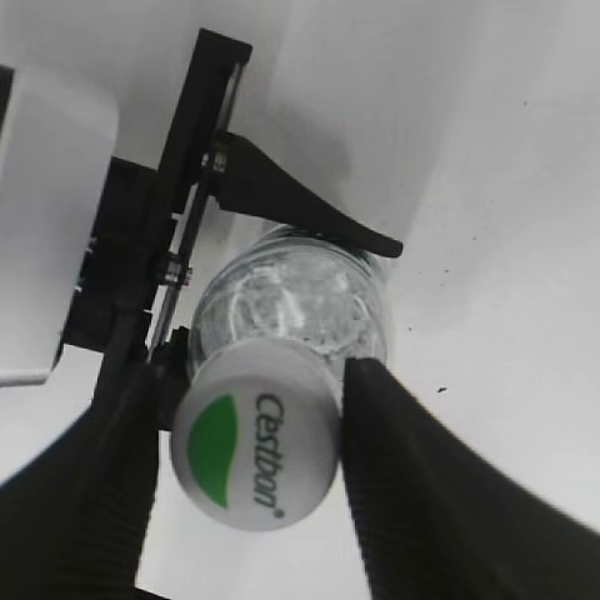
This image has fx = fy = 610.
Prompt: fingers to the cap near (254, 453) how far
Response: 15 mm

